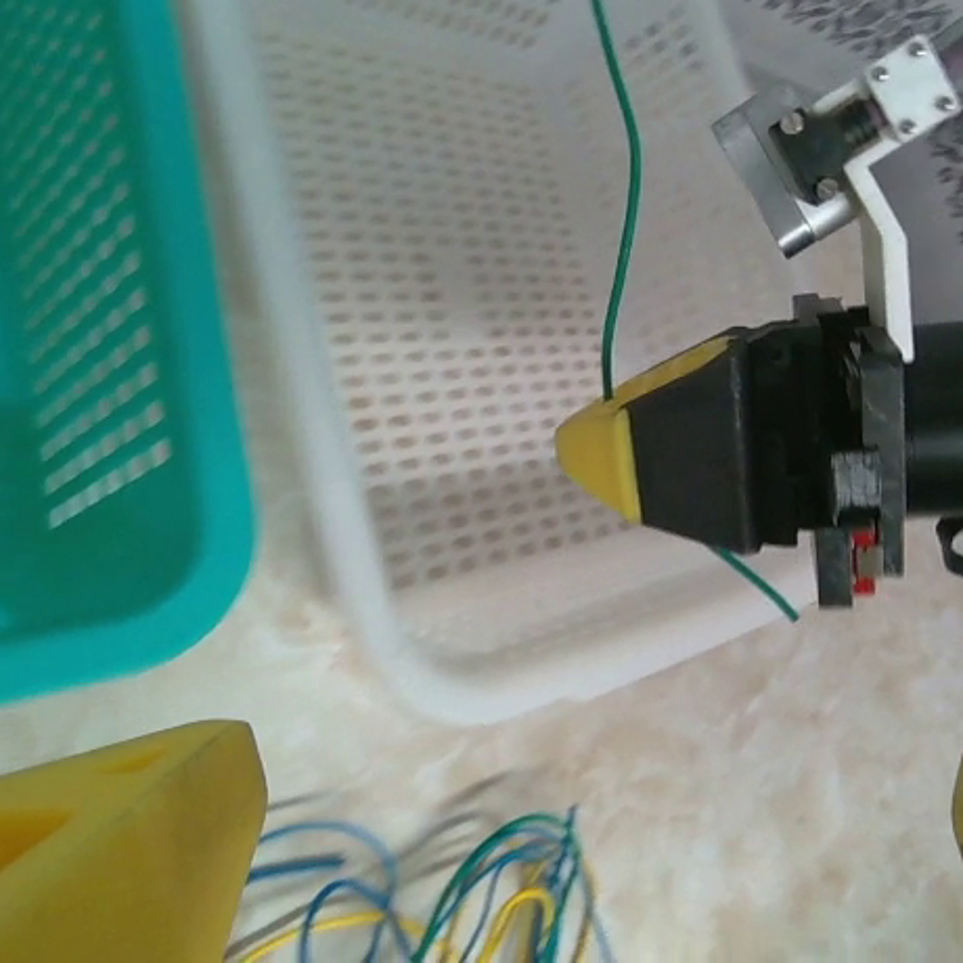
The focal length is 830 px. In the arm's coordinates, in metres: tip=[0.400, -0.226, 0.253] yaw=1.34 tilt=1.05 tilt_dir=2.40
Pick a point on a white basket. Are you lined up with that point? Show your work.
White basket: at (430, 151)
Going straight down, the gripper lands at: (127, 792)
Error right in the image: about 0.068 m
Error up in the image: about 0.292 m
Image right, in the arm's axes = (cos(yaw), sin(yaw)) = (cos(1.34), sin(1.34)) = (0.229, 0.973)
Image up, in the arm's axes = (-sin(yaw), cos(yaw)) = (-0.973, 0.229)
Move = error right * image right + error up * image up = 0.068 * (0.229, 0.973) + 0.292 * (-0.973, 0.229) = (-0.269, 0.133) m
Target = tip + move = (0.400, -0.226) + (-0.269, 0.133) = (0.131, -0.093) m
Distance to move = sqrt((-0.269)^2 + 0.133^2) = 0.300 m
Lined up (within 0.02 m)? 0.300 >= 0.02, so no
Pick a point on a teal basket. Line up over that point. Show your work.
Teal basket: at (99, 490)
Going straight down, the gripper lands at: (127, 792)
Error right in the image: about -0.035 m
Error up in the image: about 0.078 m
Image right, in the arm's axes = (cos(yaw), sin(yaw)) = (cos(1.34), sin(1.34)) = (0.229, 0.973)
Image up, in the arm's axes = (-sin(yaw), cos(yaw)) = (-0.973, 0.229)
Move = error right * image right + error up * image up = -0.035 * (0.229, 0.973) + 0.078 * (-0.973, 0.229) = (-0.084, -0.016) m
Target = tip + move = (0.400, -0.226) + (-0.084, -0.016) = (0.316, -0.242) m
Distance to move = sqrt((-0.084)^2 + (-0.016)^2) = 0.086 m
Lined up before the move (within 0.02 m)? 0.086 >= 0.02, so no
